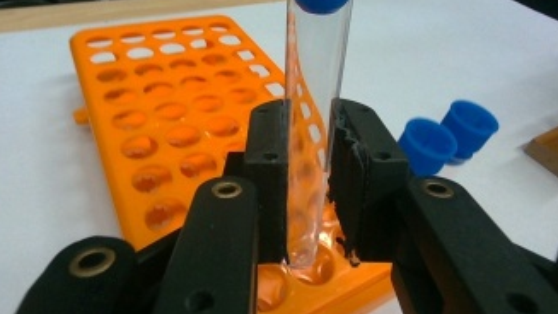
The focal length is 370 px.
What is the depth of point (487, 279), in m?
0.051
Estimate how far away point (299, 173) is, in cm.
8.3
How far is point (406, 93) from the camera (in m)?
0.348
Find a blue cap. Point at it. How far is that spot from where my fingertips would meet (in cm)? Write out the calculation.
Where the fingertips would meet: pixel (306, 144), depth: about 11.4 cm
Blue cap: pixel (427, 140), depth: about 11.4 cm
Forward = object depth - fingertip depth = 11.4 - 11.4 = 0.0 cm
Right of the fingertips: about 3.8 cm
Down from the fingertips: about -0.1 cm
Distance = sqrt(forward^2 + right^2 + down^2) = sqrt(0.0^2 + 3.8^2 + (-0.1)^2) = 3.8 cm
